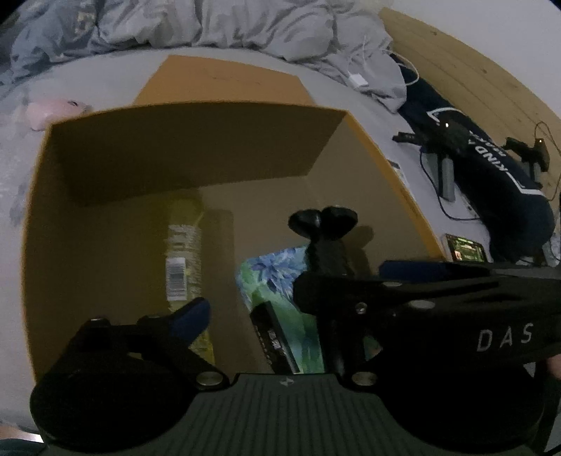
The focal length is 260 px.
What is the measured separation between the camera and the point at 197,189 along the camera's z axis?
0.887 feet

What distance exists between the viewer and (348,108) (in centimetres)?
58.2

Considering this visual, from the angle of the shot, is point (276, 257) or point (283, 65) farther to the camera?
point (283, 65)

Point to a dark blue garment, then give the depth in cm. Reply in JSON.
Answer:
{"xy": [491, 182], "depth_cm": 46.2}

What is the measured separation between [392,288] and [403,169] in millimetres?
460

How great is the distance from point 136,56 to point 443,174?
0.788 meters

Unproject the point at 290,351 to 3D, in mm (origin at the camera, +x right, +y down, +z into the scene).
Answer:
(1, 78, 174)

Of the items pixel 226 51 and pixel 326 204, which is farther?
pixel 226 51

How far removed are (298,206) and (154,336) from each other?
246mm

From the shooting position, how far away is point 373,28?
77.9 cm

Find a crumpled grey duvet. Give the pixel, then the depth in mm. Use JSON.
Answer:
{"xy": [245, 25], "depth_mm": 601}

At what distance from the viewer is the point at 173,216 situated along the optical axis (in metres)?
0.209

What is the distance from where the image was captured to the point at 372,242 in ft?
0.865

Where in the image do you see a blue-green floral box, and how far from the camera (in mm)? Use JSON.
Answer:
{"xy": [276, 280], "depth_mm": 193}

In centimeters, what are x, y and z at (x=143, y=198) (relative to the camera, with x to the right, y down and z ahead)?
(-15.1, -4.4, 23.9)

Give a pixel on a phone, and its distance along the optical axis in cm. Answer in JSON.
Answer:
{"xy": [464, 247], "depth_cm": 38.5}

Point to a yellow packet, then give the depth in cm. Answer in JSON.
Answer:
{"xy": [184, 253], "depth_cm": 19.4}

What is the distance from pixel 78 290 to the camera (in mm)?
166

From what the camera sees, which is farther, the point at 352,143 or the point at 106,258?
the point at 352,143

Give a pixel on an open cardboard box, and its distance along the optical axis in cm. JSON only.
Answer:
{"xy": [105, 147], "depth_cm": 16.6}

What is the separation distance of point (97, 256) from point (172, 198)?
0.326 ft

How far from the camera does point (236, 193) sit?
11.27 inches

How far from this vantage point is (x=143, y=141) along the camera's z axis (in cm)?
18.5
